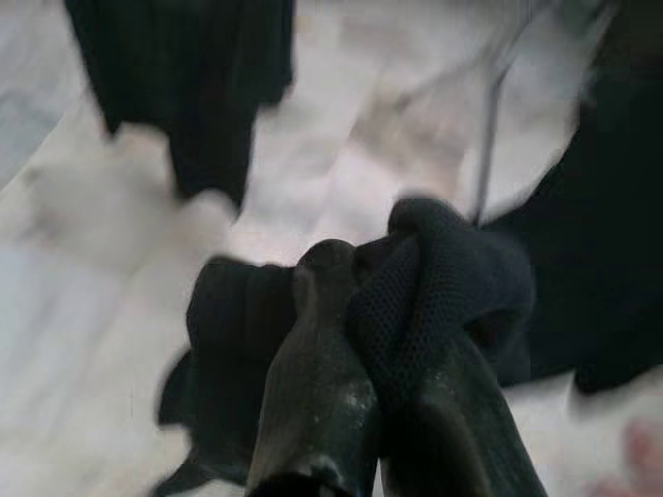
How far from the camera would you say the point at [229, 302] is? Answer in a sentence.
In this image, the depth of the point at [229, 302] is roughly 127 millimetres.
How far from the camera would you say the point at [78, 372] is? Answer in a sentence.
In this image, the depth of the point at [78, 372] is roughly 667 millimetres.
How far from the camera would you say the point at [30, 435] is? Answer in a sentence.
In this image, the depth of the point at [30, 435] is roughly 608 millimetres.
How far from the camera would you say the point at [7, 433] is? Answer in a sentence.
In this image, the depth of the point at [7, 433] is roughly 604 millimetres.
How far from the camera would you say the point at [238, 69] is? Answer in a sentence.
In this image, the depth of the point at [238, 69] is roughly 439 millimetres.
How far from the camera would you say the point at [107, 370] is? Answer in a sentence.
In this image, the depth of the point at [107, 370] is roughly 680 millimetres.
